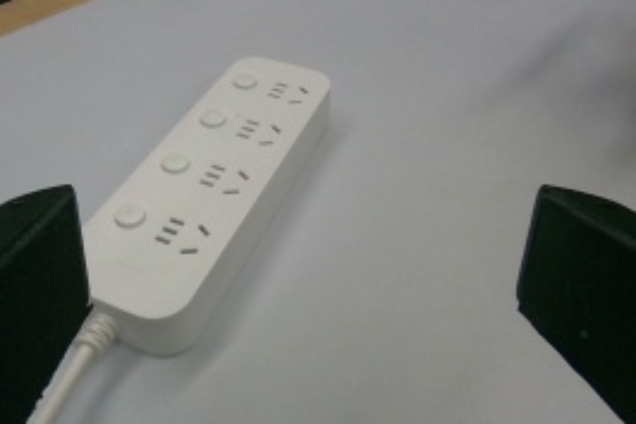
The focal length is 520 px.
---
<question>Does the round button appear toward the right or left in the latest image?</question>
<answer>Left</answer>
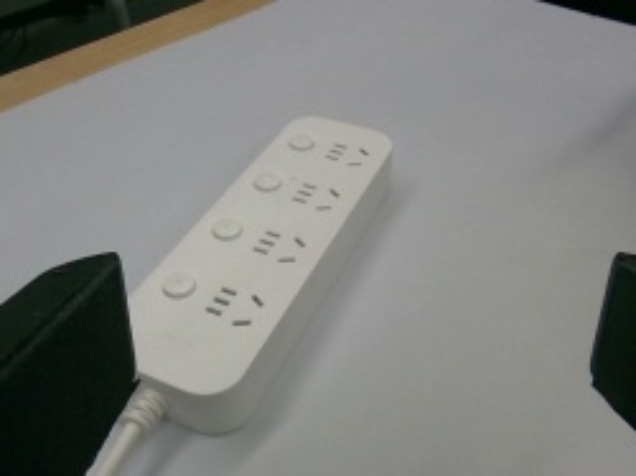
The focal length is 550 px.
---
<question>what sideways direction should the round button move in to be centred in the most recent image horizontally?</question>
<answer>Right</answer>
